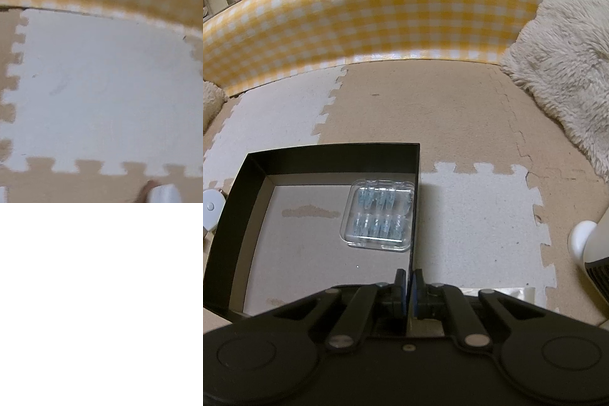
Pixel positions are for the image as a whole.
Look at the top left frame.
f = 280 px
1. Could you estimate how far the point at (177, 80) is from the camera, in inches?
15.6 in
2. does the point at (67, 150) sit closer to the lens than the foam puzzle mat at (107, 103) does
yes
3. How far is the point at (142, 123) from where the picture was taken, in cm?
31.7 cm
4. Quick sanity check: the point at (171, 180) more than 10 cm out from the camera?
yes
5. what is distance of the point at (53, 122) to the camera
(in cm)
28.6 cm
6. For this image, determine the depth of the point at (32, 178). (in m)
0.236 m
